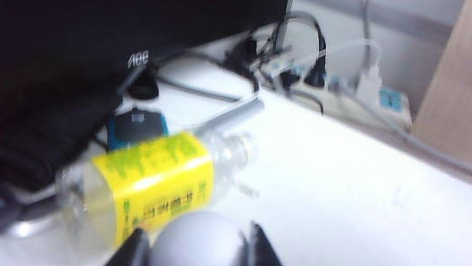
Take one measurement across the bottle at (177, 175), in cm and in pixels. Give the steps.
True size ≈ 16.6 cm
Edge pixels: (62, 217), (253, 148)
Size in the image = √((253 − 62)² + (217 − 148)²) = 203 px
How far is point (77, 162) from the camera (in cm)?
36.4
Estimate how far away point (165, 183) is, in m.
0.296
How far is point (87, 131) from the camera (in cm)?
36.8
